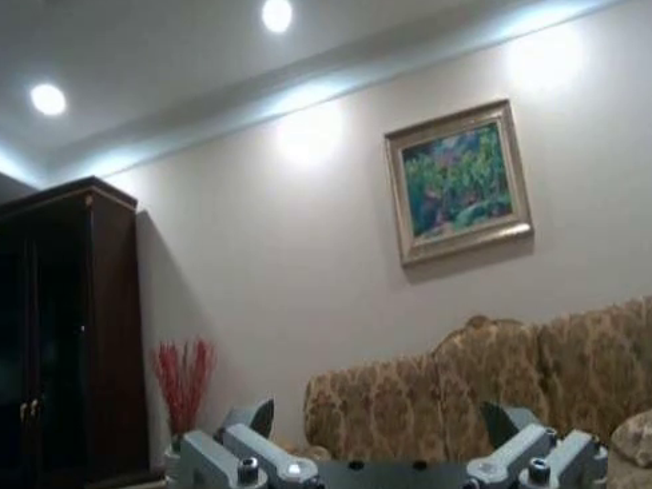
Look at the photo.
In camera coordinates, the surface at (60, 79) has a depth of 9.0 ft.
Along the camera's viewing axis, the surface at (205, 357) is 9.0 ft out.
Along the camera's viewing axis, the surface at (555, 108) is 8.2 ft out.
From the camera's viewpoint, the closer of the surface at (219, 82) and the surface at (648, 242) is the surface at (648, 242).
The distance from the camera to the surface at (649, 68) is 7.9 ft.
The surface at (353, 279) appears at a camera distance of 8.7 ft.
